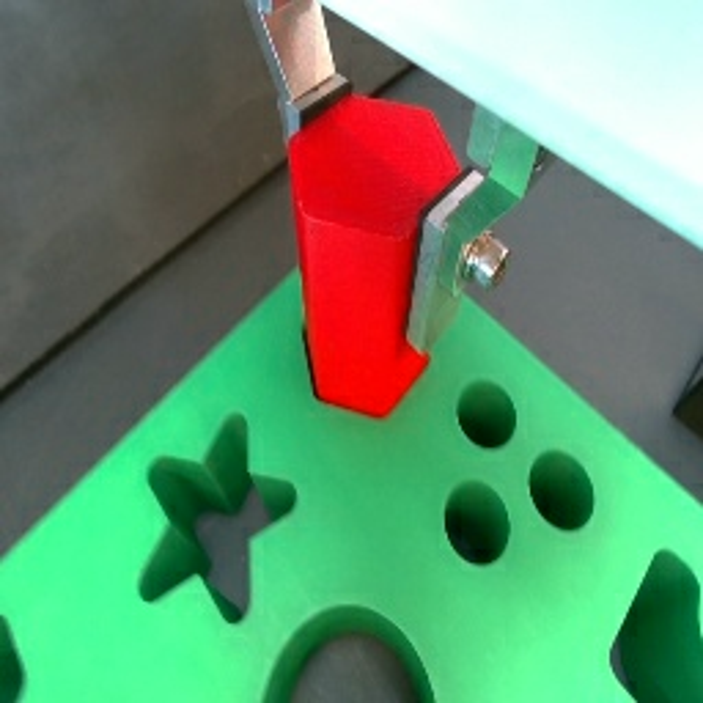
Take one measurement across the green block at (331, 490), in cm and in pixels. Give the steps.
Real span ≈ 21.9 cm
Edges: (75, 490), (682, 490)
Apparent span = 682 − 75 = 607 px
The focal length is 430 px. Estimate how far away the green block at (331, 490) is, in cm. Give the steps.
Depth = focal length × real span / apparent span = 430 × 21.9 / 607 = 15.5 cm
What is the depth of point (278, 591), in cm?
14.1
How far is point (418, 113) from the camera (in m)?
0.138
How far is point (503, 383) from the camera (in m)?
0.169
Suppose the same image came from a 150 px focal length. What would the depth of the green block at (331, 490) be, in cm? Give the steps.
Depth = focal length × real span / apparent span = 150 × 21.9 / 607 = 5.4 cm
